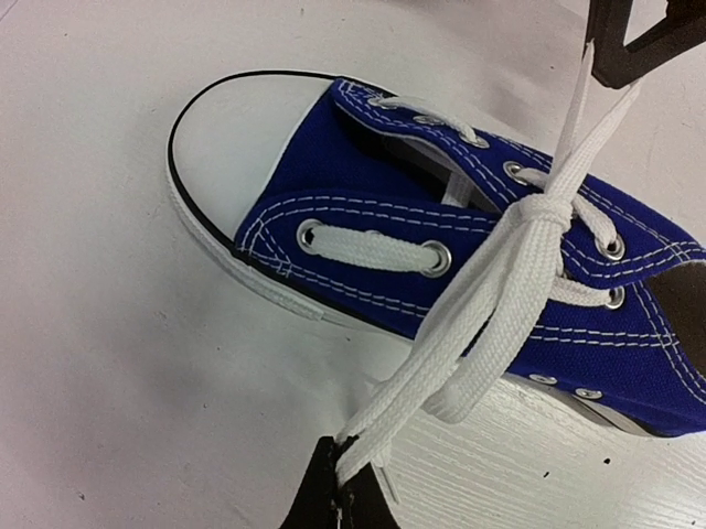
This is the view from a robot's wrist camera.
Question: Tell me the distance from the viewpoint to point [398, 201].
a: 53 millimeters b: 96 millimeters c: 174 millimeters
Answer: b: 96 millimeters

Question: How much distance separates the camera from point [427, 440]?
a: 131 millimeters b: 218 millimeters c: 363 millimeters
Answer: a: 131 millimeters

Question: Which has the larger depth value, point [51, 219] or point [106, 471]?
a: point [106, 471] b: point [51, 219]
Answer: b: point [51, 219]

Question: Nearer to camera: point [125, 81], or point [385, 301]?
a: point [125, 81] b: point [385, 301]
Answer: b: point [385, 301]

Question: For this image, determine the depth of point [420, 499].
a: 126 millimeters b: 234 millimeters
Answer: a: 126 millimeters

